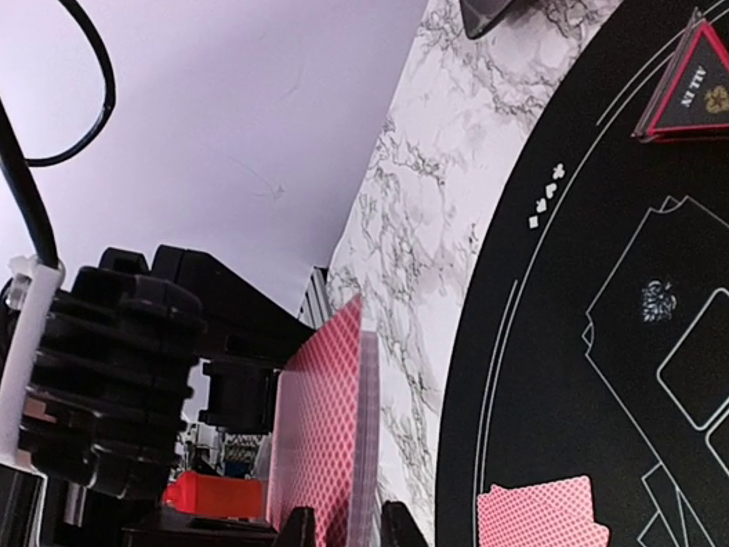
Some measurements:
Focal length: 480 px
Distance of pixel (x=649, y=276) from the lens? around 18.0 cm
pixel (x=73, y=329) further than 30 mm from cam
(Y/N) Y
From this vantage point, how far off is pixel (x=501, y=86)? around 31.1 cm
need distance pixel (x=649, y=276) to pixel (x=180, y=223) around 58.1 cm
